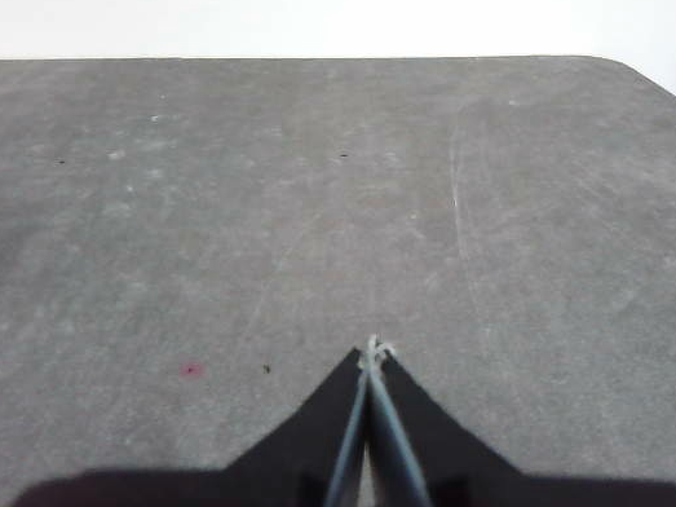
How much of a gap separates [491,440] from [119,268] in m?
0.240

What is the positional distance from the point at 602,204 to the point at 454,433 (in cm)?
39.4

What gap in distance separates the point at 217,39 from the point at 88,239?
0.407m

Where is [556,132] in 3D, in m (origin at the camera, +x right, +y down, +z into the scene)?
(0.210, -0.116, 0.548)

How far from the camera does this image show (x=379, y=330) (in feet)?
1.043

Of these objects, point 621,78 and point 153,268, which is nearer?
point 153,268

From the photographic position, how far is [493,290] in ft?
1.137

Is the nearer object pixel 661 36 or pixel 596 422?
pixel 596 422

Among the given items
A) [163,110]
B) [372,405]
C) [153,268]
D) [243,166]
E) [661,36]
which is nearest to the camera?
[372,405]

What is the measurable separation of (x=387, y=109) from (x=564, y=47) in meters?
0.307

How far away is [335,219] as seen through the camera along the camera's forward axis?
1.359 feet

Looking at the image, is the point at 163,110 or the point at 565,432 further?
the point at 163,110

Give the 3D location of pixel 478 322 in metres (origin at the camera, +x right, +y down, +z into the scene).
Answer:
(0.079, 0.039, 0.323)

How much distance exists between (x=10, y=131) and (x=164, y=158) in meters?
0.152

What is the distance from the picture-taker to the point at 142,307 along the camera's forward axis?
1.098 feet

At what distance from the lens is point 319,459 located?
8.2cm

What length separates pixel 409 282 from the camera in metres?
0.353

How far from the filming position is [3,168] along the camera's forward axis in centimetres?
47.6

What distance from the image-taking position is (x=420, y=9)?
703 millimetres

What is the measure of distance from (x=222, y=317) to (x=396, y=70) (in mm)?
475

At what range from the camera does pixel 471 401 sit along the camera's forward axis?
276mm

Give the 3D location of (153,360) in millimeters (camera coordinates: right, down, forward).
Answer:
(-92, 54, 301)

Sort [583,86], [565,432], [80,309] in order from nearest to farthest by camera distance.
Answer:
[565,432]
[80,309]
[583,86]
